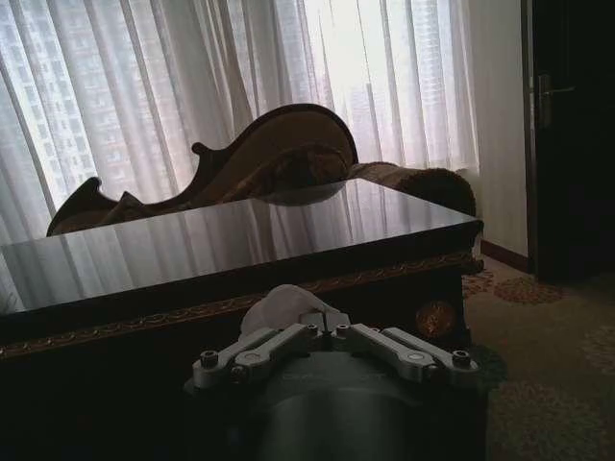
Taking depth into account, what's the distance between the spot at (384, 159) and the spot at (426, 140)?

The estimated distance from the spot at (426, 140) to the spot at (384, 159) is 33 cm.

distance from the spot at (38, 214) to the spot at (53, 28)?

The 3D distance between the spot at (38, 214) and the spot at (53, 28) comes to 115 cm.

What is the true 3D distance from the spot at (421, 180) to the spot at (334, 139)?

Between the spot at (421, 180) and the spot at (334, 139), the distance is 82 cm.

From the camera, how far is the spot at (334, 139)?

From where the picture was taken, the spot at (334, 139) is about 192 cm away.

Along the viewing direction, how far away is the spot at (53, 28)?

Measured from the camera, the spot at (53, 28) is 222 cm away.

Can you tell me whether the spot at (514, 239) or the spot at (421, 180) is closer to the camera?

Weighing the spot at (514, 239) against the spot at (421, 180) for camera distance, the nearer is the spot at (421, 180).

I want to know how far the spot at (426, 140) is from the camera.

The z-distance from the camera to the spot at (426, 140) is 264 cm.

Estimate the camera's range to the spot at (384, 159).

The photo places the spot at (384, 159) at a depth of 263 cm.

